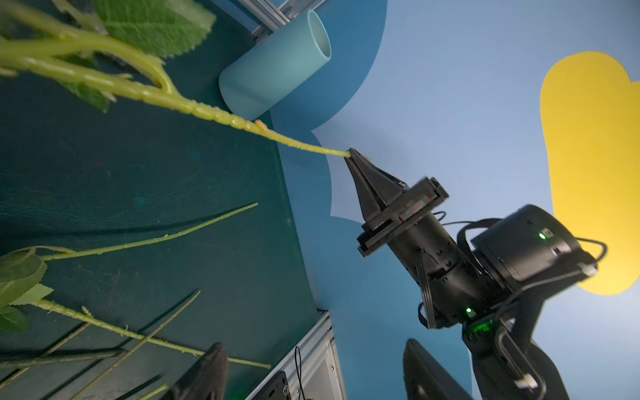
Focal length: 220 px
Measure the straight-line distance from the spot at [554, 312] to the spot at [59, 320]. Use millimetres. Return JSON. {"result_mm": 724}
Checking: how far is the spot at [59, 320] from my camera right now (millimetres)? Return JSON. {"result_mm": 223}
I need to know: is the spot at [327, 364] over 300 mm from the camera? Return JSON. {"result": true}
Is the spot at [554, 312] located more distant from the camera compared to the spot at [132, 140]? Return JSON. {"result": true}
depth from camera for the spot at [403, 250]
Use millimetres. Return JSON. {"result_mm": 216}
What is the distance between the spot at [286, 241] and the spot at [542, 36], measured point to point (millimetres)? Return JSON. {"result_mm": 574}
